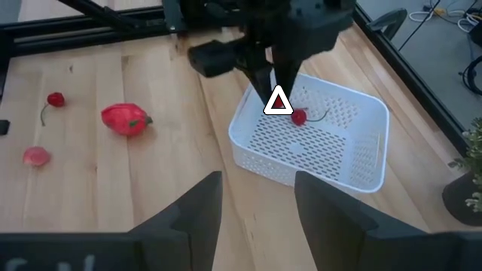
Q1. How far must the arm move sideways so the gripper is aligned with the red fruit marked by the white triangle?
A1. right: 0.039 metres

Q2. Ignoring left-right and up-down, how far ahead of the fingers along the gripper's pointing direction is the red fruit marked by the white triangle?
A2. 0.210 metres

